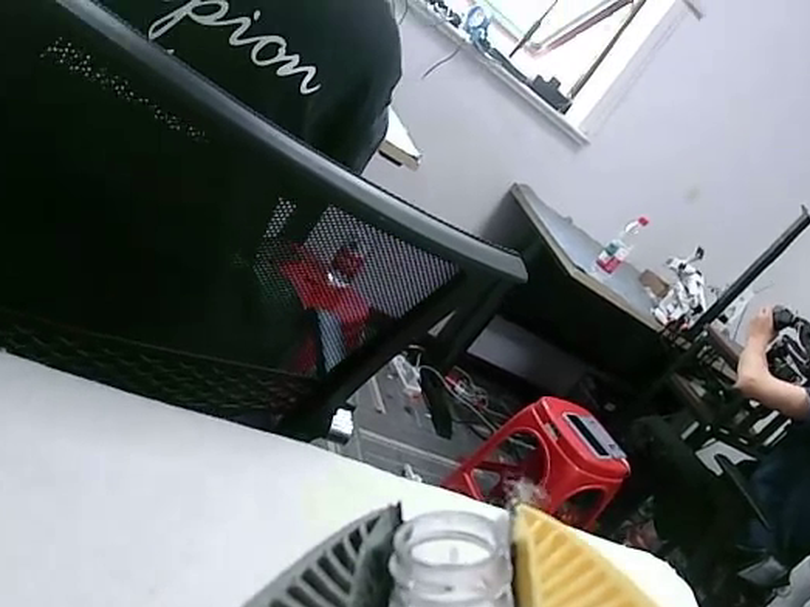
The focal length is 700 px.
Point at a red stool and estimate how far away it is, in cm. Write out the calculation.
Location: (578, 460)
Endpoints: (497, 430), (592, 526)
Apparent span = √((592 - 497)² + (526 - 430)²) = 135 px
True span ≈ 36.2 cm
Distance = focal length × true span / apparent span = 700 × 36.2 / 135 = 187.7 cm
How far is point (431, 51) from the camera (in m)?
2.150
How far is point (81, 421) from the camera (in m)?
0.450
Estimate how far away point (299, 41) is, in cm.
66.9
